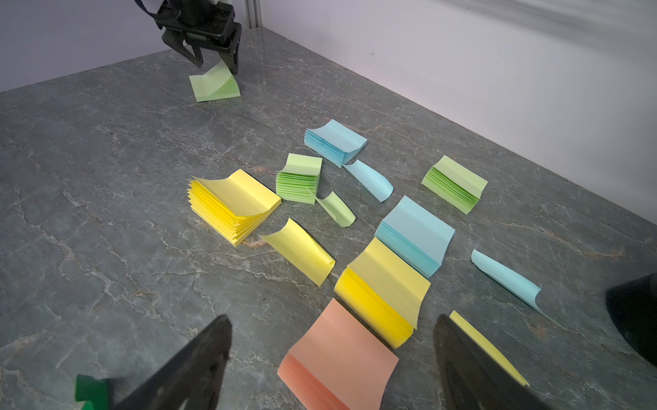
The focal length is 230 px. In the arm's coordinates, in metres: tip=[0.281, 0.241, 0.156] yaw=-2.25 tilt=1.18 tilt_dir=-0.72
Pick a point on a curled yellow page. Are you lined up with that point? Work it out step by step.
Curled yellow page: at (291, 241)
Where the gripper would land if lowered straight down: (317, 367)
Error right in the picture: about -0.036 m
Error up in the picture: about 0.120 m
Picture right, in the arm's axes = (cos(yaw), sin(yaw)) = (cos(-2.25), sin(-2.25)) = (-0.628, -0.778)
Picture up, in the arm's axes = (-sin(yaw), cos(yaw)) = (0.778, -0.628)
Move = error right * picture right + error up * picture up = -0.036 * (-0.628, -0.778) + 0.120 * (0.778, -0.628) = (0.116, -0.047) m
Goal = tip + move = (0.281, 0.241) + (0.116, -0.047) = (0.397, 0.194) m
Length of the move = sqrt(0.116^2 + (-0.047)^2) = 0.125 m
Lined up (within 0.02 m)? 0.125 >= 0.02, so no
